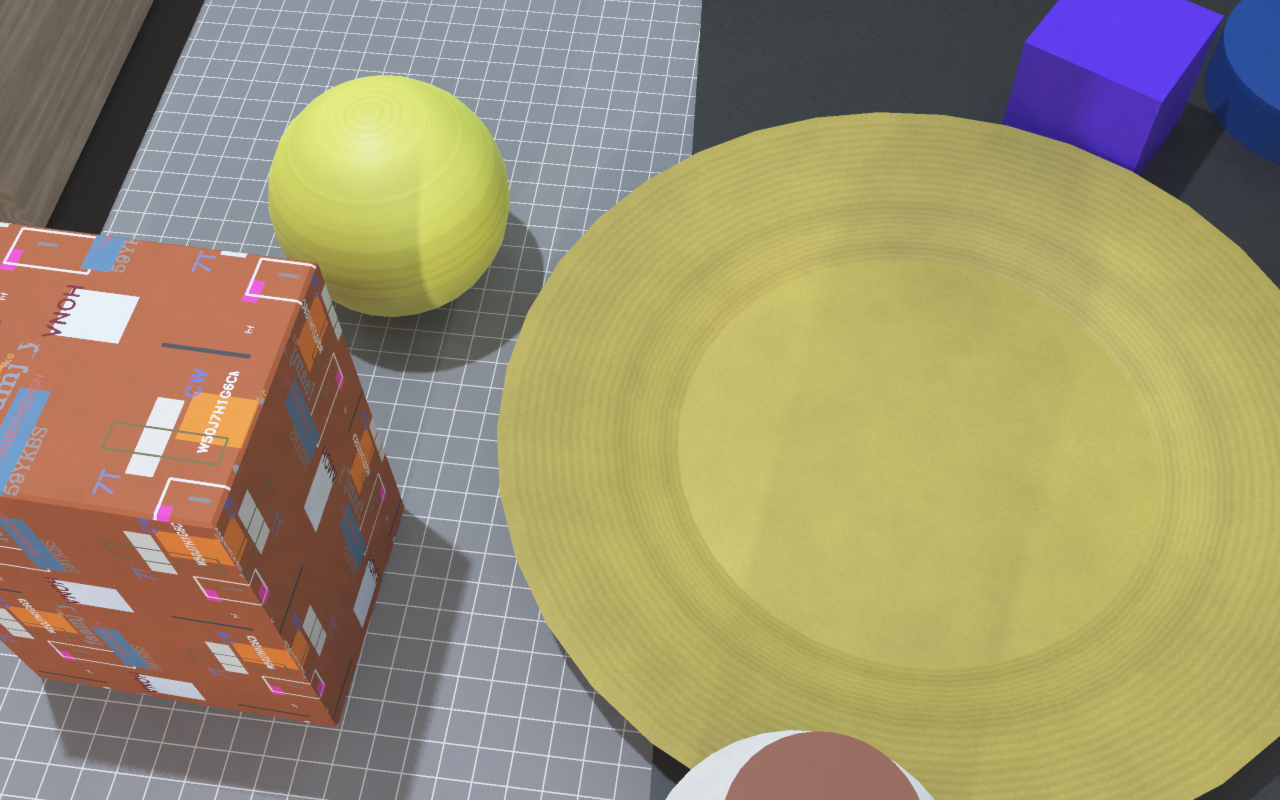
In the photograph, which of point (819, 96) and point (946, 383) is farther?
point (819, 96)

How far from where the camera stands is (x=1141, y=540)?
13.83 inches

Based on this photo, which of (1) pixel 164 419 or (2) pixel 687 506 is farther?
(2) pixel 687 506

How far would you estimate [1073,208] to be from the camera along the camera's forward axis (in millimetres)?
401

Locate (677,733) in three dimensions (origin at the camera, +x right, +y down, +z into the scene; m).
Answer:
(0.009, 0.077, 0.315)

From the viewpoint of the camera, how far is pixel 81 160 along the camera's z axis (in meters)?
1.256

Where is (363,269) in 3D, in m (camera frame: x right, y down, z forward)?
(-0.073, -0.034, 0.361)

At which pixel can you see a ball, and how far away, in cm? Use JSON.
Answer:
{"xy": [390, 194], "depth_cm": 35.2}

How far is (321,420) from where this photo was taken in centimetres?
29.5

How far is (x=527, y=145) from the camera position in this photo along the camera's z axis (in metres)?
0.440

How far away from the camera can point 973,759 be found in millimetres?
314

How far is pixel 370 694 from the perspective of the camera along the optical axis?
34.1cm

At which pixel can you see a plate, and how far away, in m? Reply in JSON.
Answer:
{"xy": [911, 461], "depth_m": 0.366}

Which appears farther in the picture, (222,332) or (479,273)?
(479,273)

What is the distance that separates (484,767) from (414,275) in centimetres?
12.8

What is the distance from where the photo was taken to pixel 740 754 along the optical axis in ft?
0.772

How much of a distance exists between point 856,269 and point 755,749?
0.198 metres

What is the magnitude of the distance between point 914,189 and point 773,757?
24.3 cm

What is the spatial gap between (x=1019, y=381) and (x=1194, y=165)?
0.348 feet
